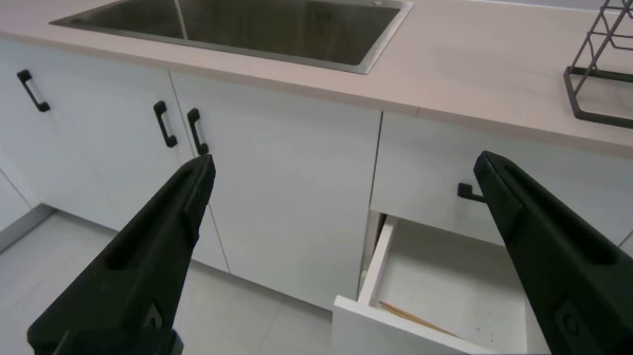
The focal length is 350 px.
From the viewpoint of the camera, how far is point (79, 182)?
1010mm

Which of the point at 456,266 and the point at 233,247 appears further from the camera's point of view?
the point at 233,247

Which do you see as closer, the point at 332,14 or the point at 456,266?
the point at 456,266

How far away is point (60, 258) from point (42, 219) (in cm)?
20.8

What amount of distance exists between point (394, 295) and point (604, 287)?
680 mm

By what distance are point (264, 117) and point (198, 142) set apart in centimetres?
16.3

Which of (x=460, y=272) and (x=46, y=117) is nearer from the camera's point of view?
(x=460, y=272)

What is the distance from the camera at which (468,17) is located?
809mm

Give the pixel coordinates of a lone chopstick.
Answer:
(414, 318)

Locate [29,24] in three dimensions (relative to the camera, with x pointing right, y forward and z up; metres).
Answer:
(-0.603, 0.743, 0.321)

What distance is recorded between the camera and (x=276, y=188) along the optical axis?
708 mm

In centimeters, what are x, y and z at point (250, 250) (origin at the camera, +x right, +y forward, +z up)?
(-17.1, 89.3, -19.1)

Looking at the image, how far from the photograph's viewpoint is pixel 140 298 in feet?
0.244

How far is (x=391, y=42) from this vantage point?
668mm

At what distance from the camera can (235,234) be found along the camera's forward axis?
869mm

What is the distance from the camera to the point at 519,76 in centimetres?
55.1

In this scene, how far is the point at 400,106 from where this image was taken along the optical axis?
1.577 feet

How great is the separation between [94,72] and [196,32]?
1.398 feet

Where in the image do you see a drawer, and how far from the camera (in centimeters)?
[379,268], 60.3 centimeters
